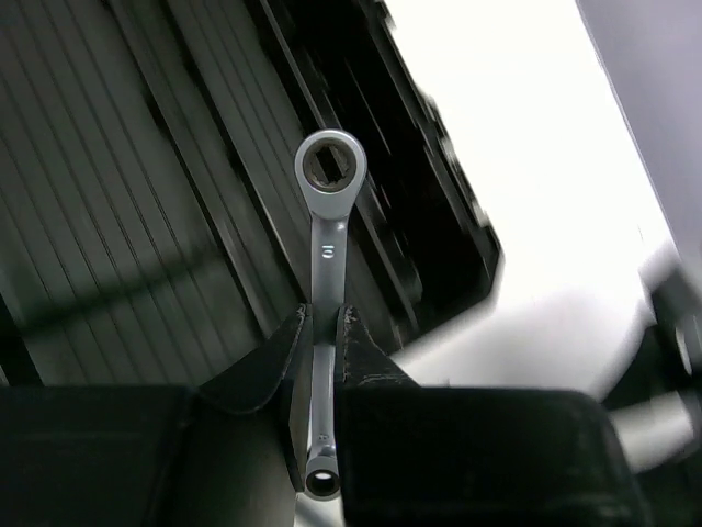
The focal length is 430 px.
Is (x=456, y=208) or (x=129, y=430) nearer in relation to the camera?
(x=129, y=430)

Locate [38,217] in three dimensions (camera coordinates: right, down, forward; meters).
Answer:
(-0.133, -0.022, 0.187)

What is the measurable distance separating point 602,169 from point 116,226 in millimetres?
598

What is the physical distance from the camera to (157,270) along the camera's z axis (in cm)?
20.0

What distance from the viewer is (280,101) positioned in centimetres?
26.6

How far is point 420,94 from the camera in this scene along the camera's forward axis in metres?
0.375

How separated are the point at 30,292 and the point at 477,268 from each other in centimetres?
31.3

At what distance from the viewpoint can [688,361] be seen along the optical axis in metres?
0.240

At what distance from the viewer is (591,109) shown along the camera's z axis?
583 mm

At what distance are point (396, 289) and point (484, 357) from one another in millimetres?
240

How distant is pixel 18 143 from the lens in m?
0.189

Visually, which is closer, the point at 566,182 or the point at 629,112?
the point at 566,182

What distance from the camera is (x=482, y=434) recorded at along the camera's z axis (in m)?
0.031

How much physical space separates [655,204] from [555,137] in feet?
0.601

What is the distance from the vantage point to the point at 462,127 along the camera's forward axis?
0.511m

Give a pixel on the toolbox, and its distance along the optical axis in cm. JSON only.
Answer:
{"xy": [132, 164], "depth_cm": 20.4}

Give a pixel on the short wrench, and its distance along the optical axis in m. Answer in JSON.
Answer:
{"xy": [326, 236], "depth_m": 0.138}

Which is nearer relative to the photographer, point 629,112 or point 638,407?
point 638,407

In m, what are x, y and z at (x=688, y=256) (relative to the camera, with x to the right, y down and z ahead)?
(0.492, -0.016, 0.605)
